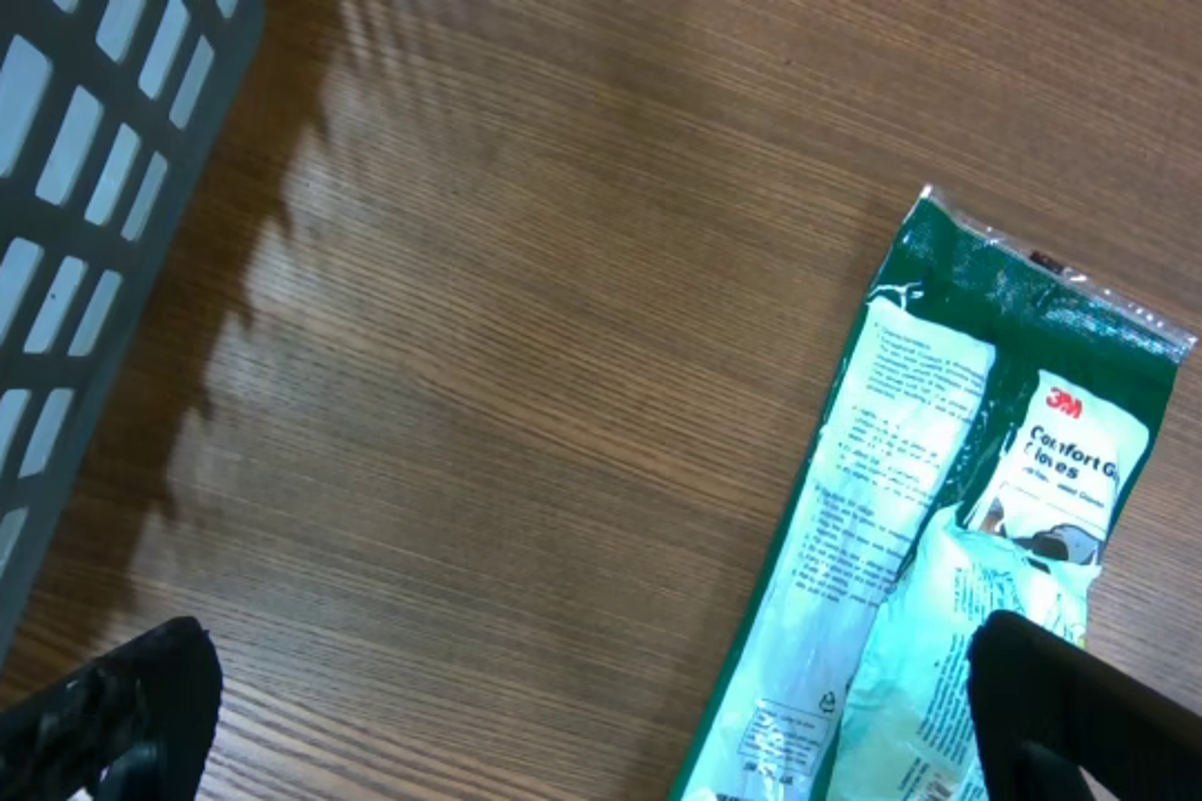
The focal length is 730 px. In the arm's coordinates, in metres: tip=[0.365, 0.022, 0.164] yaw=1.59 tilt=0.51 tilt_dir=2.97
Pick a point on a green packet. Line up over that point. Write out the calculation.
Green packet: at (1002, 388)
Going straight down, the gripper lands at: (541, 511)
Offset right in the image ≈ 0.177 m
Offset up in the image ≈ 0.048 m
Image right, in the arm's axes = (cos(yaw), sin(yaw)) = (cos(1.59), sin(1.59)) = (-0.019, 1.000)
Image up, in the arm's axes = (-sin(yaw), cos(yaw)) = (-1.000, -0.019)
Move = offset right × image right + offset up × image up = 0.177 × (-0.019, 1.000) + 0.048 × (-1.000, -0.019) = (-0.051, 0.176) m
Target = tip + move = (0.365, 0.022) + (-0.051, 0.176) = (0.314, 0.198) m
Length of the move = √((-0.051)² + 0.176²) = 0.183 m
Lined up already (within 0.02 m)? 0.183 ≥ 0.02, so no
